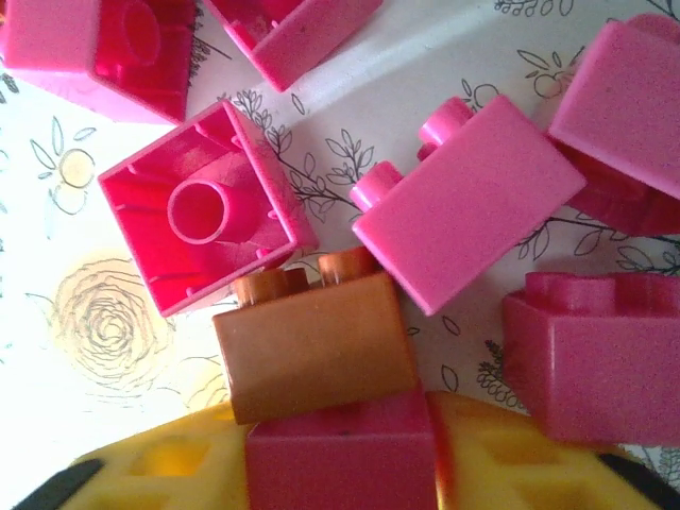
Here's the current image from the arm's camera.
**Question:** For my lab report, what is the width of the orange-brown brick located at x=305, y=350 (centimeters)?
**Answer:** 3.1 cm

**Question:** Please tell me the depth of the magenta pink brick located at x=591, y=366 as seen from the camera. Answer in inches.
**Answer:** 2.4 in

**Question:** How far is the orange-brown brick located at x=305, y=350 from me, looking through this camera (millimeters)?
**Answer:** 68 mm

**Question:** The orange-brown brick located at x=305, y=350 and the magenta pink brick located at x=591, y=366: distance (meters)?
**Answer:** 0.044 m

